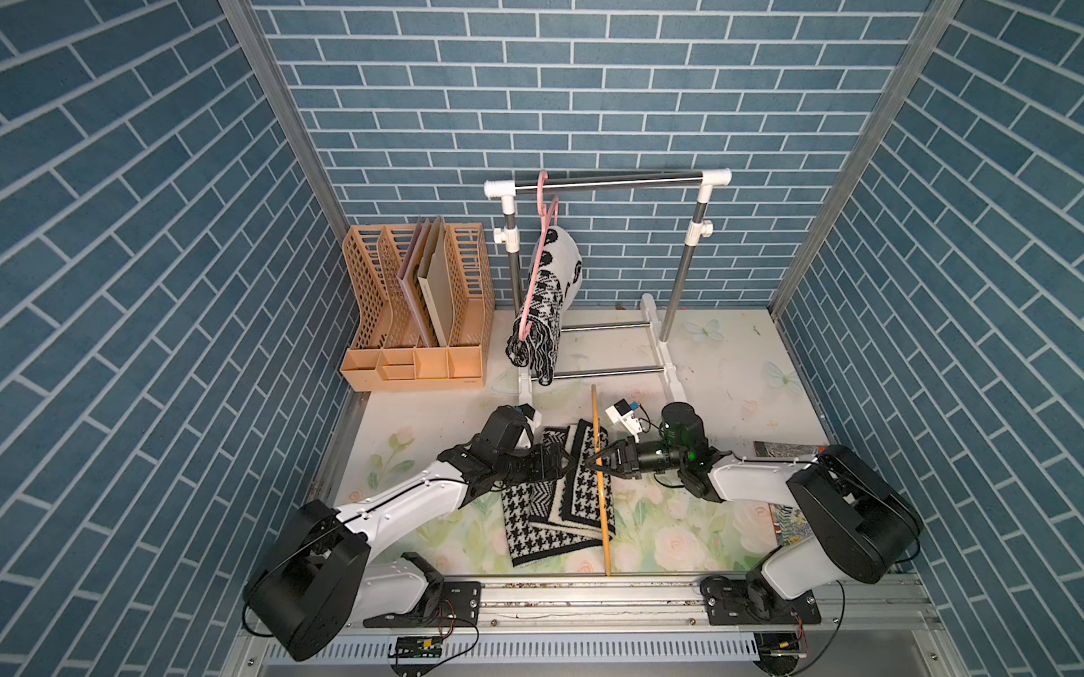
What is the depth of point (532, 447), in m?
0.767
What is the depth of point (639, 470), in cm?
73.5
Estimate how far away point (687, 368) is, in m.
1.103
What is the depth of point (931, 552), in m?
0.756
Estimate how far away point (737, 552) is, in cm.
82.4
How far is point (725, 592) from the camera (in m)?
0.759
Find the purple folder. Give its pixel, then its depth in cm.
(415, 294), 91.9 cm
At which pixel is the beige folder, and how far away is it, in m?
(435, 284), 0.894 m
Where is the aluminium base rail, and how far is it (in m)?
(862, 630), 0.744 m
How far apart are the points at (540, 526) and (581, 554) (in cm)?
9.4
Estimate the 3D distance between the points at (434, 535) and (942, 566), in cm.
93.1
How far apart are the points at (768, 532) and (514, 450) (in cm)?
54.8
